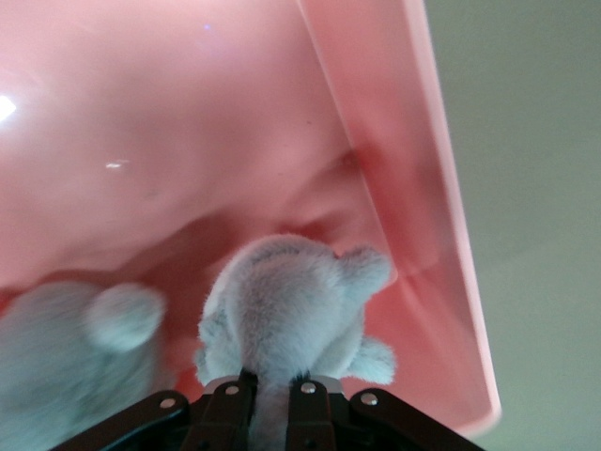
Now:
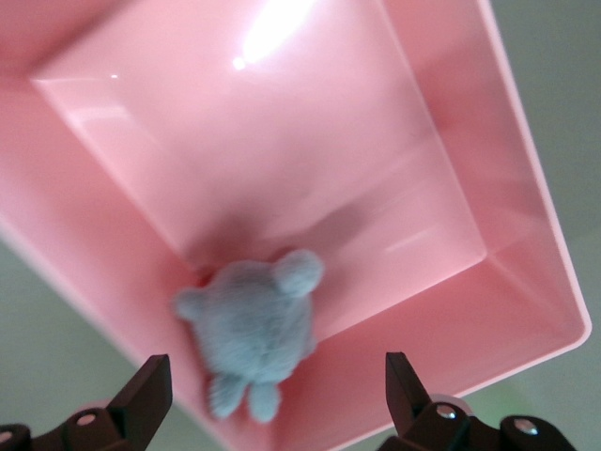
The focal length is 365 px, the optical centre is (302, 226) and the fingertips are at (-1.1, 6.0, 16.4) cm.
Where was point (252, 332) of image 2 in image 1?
[43, 408]
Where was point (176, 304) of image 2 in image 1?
out of view
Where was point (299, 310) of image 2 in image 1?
[130, 362]
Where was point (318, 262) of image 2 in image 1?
[154, 304]
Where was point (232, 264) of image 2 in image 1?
[40, 289]
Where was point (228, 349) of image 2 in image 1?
[0, 434]
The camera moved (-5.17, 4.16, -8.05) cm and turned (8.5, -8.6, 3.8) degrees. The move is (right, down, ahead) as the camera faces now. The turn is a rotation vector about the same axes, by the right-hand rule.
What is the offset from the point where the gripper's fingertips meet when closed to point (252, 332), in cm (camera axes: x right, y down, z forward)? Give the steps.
Match in image 1: (43, 408)
Lens distortion: small
With the camera's turn undone = (43, 408) rotated by (-8.5, 8.6, -3.8) degrees = (113, 476)
Shift in y = 476 - 332 = 144 px
Pixels from centre = 476 - 226 = 250 px
Depth = (focal length * move down - pixels from centre * move ahead) / shift = (365 * 4.16 - 250 * (-8.05)) / 144 = (1518.4 - (-2012.5)) / 144 = 3530.9 / 144 = 24.5 cm
Right of the camera = (x - centre x) * depth / focal length = (252 - 302) * 24.5 / 365 = -3.4 cm
Down from the camera = (y - centre y) * depth / focal length = (332 - 226) * 24.5 / 365 = 7.1 cm
From the fingertips = (right, down, depth) - fingertips = (-3.4, 7.1, 24.5) - (-1.1, 6.0, 16.4) = (-2.3, 1.1, 8.1) cm
Would closing now pinch that exact spot? no
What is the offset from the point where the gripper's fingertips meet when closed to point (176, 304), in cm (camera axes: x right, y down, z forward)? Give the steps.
Match in image 1: out of view, so can't triangulate
Estimated depth ~ 26.6 cm
Right of the camera = (x - centre x) * depth / focal length = (176 - 302) * 26.6 / 365 = -9.2 cm
Down from the camera = (y - centre y) * depth / focal length = (304 - 226) * 26.6 / 365 = 5.7 cm
From the fingertips = (right, down, depth) - fingertips = (-9.2, 5.7, 26.6) - (-1.1, 6.0, 16.4) = (-8.1, -0.3, 10.2) cm
Would closing now pinch that exact spot? no
